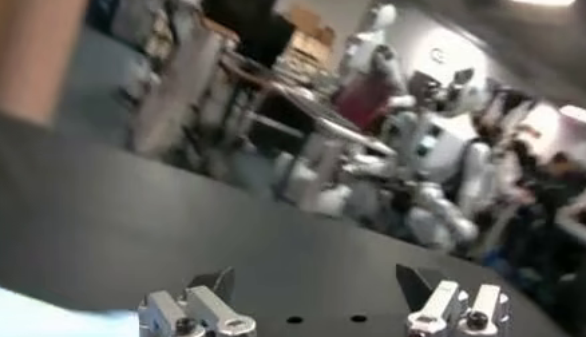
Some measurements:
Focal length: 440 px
Q1. Estimate the real-world distance between pixel <280, 113> and pixel <224, 22>. I need it in meters. A rough figure will do. Leave out the unit.
A1. 2.0

Q2. Is pixel <280, 113> farther from the camera than pixel <545, 84>, or is it the other way around?
A2. pixel <545, 84>

Q3. Which sits further from the lens, pixel <567, 34> or pixel <369, 236>?
A3. pixel <567, 34>

Q4. Taking pixel <224, 22> as the reference, how far behind it is pixel <578, 137> in depth (meters)? A rough figure will do. Leave out the unit.
A4. 3.2

Q5. distance from pixel <578, 137> to pixel <567, 34> (meters)? A rough figure will do. Leave out the unit.
A5. 1.3

Q6. how far away is pixel <452, 24> from pixel <545, 84>
I need it in meters. A rough figure will do. Leave out the unit.
A6. 1.4

Q7. What distance is pixel <452, 24> from the camera at (meters)? A rough figure will do. Leave out the unit.
A7. 6.0

